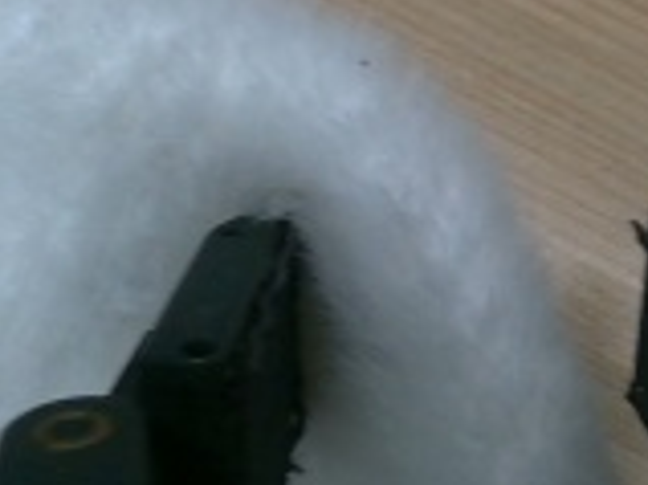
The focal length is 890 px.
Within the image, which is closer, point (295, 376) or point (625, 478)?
point (295, 376)

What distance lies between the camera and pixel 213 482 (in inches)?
2.86

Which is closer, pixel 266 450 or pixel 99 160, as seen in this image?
pixel 266 450

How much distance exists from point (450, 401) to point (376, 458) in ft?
0.043

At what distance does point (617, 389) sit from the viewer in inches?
4.79

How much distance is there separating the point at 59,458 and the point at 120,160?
0.060 meters

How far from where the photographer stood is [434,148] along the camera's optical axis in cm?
12.9

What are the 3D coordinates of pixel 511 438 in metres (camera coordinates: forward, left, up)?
(0.113, -0.024, -0.025)

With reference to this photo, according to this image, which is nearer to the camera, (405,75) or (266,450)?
(266,450)

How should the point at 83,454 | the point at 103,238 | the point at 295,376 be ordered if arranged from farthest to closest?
the point at 103,238, the point at 295,376, the point at 83,454

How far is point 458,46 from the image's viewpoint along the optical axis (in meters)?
0.134

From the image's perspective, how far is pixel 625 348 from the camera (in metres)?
0.123

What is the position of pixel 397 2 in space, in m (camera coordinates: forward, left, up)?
(0.136, -0.012, 0.037)

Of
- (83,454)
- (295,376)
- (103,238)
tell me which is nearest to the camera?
(83,454)

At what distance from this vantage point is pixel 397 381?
0.350 feet

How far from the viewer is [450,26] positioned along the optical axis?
13.4cm

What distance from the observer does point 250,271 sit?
8.6 cm

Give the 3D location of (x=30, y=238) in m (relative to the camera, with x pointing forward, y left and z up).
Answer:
(0.120, 0.038, 0.001)

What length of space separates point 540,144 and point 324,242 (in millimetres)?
38

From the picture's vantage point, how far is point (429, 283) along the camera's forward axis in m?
0.116

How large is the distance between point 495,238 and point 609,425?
30 millimetres

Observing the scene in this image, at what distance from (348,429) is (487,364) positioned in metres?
0.022
